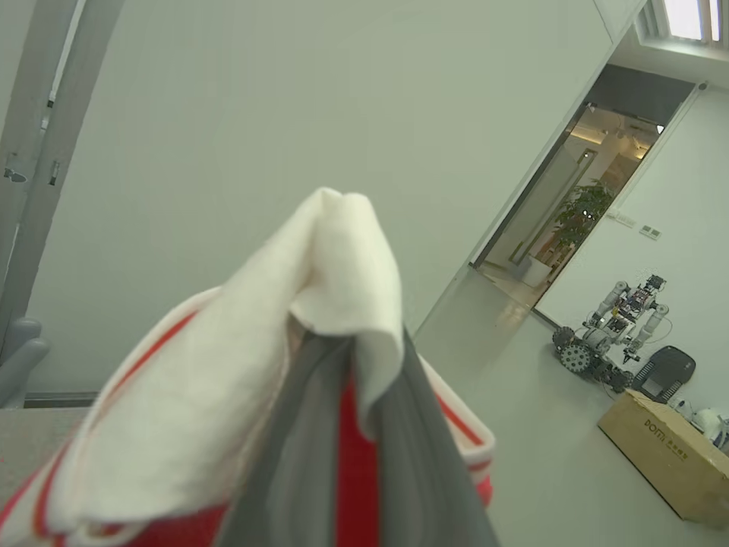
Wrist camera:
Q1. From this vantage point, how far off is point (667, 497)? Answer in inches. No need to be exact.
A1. 70

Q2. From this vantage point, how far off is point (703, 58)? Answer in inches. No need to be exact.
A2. 120

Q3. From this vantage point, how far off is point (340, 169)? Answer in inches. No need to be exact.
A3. 28

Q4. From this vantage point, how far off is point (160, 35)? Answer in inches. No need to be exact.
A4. 17

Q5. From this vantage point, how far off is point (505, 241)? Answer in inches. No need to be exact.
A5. 201

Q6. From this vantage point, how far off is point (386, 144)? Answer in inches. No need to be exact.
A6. 29

